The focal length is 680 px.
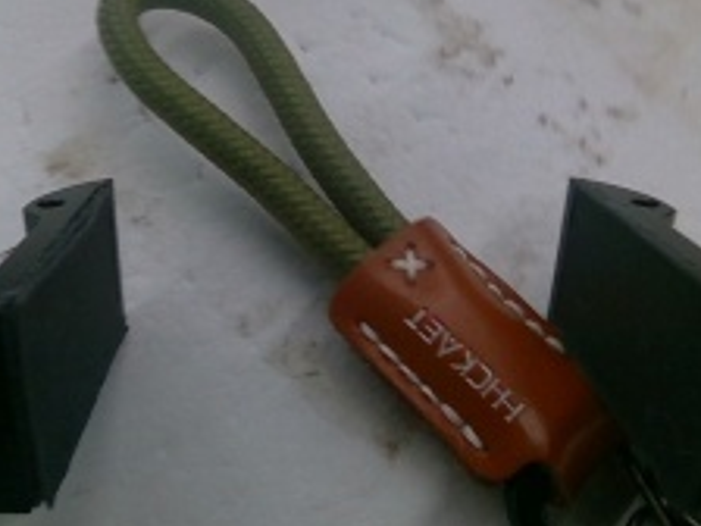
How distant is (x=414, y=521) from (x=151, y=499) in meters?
0.037

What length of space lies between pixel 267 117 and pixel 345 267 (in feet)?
0.115

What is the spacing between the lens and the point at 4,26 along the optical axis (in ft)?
0.409

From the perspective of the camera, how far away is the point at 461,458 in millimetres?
95

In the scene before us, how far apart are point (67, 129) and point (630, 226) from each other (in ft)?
0.303

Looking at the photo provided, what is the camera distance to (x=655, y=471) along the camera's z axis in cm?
7.7

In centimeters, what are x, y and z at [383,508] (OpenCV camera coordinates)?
(0.4, 3.4, 9.8)

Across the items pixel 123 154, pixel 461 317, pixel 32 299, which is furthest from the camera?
pixel 123 154

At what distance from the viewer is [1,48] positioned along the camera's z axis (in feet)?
0.402

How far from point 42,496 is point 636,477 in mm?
79

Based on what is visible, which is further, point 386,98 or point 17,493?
point 386,98

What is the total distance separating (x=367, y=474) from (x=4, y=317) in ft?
0.189

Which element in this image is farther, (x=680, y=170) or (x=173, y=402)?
(x=680, y=170)

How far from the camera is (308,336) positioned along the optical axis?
0.350ft

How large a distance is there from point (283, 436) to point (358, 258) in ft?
0.094

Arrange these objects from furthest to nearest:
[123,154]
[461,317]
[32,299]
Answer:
[123,154] > [461,317] > [32,299]

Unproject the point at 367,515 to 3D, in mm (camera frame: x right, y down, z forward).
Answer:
(2, 35, 97)

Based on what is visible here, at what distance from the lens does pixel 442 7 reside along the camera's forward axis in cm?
13.7

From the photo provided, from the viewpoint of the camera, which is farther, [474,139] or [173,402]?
[474,139]

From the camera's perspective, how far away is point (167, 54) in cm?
12.5

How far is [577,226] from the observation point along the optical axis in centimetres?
9.0

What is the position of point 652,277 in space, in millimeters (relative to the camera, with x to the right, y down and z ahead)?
(32, 1, 76)

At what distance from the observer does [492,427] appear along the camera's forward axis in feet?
0.303
